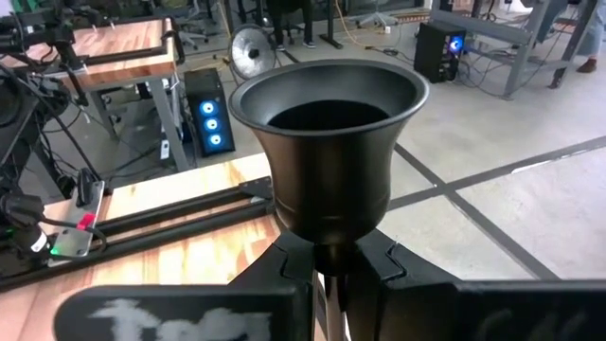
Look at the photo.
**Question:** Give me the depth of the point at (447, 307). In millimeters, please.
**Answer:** 41 mm.

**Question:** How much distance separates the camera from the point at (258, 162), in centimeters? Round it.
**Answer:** 65 cm.

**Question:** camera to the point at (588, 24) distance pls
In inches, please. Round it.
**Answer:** 100 in.

